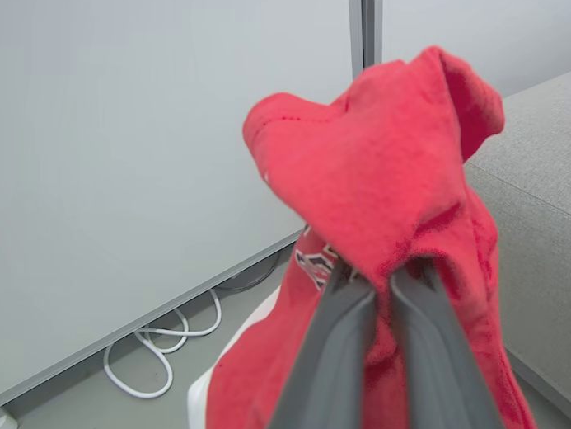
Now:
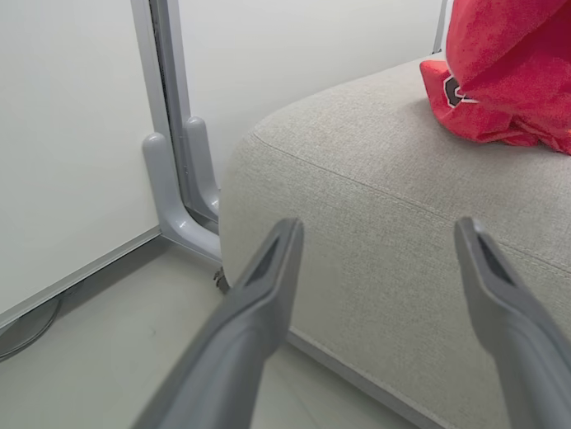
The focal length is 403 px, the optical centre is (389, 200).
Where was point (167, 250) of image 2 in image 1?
hidden
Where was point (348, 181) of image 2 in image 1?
[523, 193]
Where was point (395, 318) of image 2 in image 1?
[553, 314]
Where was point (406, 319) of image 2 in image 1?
[563, 317]
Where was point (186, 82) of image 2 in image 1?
hidden
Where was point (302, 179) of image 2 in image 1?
[483, 187]
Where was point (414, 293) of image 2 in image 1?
out of view
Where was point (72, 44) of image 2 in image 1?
[310, 65]
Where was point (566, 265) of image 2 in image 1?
out of view
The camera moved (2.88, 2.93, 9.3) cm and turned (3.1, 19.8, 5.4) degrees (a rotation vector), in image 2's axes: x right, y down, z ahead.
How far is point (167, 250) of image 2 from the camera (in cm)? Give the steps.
In image 1: hidden, so can't triangulate
Depth by eye ≈ 74.9 cm
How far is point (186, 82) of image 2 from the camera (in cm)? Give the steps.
In image 1: hidden, so can't triangulate
Depth by eye ≈ 64.0 cm
